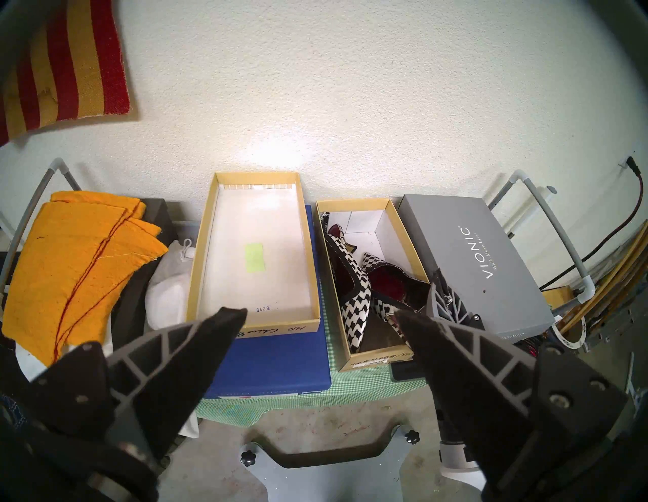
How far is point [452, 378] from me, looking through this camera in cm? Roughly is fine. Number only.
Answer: 7
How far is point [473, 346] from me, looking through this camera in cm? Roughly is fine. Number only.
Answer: 7
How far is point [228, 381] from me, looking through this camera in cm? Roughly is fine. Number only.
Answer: 26
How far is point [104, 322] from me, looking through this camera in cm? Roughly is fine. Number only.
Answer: 24
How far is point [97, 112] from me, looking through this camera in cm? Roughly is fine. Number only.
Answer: 28
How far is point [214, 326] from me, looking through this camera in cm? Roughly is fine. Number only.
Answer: 9
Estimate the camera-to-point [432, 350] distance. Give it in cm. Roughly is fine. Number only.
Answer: 9
